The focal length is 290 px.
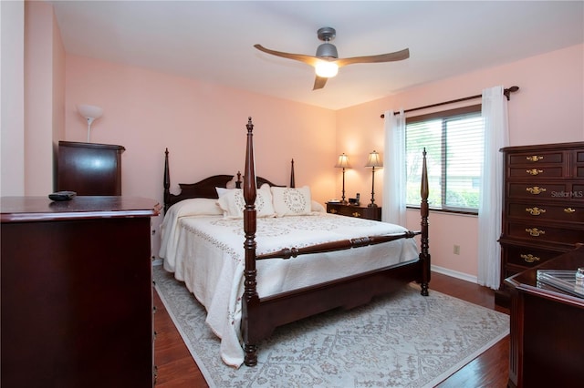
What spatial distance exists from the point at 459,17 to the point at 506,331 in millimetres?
2500

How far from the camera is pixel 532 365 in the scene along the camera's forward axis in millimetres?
1085

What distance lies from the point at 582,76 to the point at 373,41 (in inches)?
78.9

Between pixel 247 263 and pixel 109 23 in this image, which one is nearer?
pixel 247 263

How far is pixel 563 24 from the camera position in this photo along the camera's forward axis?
243cm

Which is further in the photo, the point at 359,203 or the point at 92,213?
the point at 359,203

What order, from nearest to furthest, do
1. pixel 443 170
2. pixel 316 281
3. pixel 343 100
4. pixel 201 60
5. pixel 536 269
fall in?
pixel 536 269
pixel 316 281
pixel 201 60
pixel 443 170
pixel 343 100

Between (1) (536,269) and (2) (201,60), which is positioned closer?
(1) (536,269)

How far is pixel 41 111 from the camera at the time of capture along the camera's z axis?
2.29m

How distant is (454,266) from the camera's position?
12.2ft

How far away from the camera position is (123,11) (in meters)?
2.30

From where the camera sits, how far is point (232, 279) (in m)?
1.98

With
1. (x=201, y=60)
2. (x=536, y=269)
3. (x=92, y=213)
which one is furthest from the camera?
(x=201, y=60)

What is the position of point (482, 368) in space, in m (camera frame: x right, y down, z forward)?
(1.20, 1.10, 1.85)

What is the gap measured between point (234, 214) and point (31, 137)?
72.1 inches

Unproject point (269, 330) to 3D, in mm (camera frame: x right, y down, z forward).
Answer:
(-147, 897, 1938)

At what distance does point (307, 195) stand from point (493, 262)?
224cm

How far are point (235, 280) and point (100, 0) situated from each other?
7.42ft

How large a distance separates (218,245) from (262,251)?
1.41ft

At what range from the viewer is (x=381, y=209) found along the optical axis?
14.4ft

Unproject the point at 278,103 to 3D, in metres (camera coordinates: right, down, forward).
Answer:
(-0.21, -1.42, 4.61)

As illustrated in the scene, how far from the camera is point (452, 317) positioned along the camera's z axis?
8.23 feet

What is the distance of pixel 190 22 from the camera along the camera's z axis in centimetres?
244
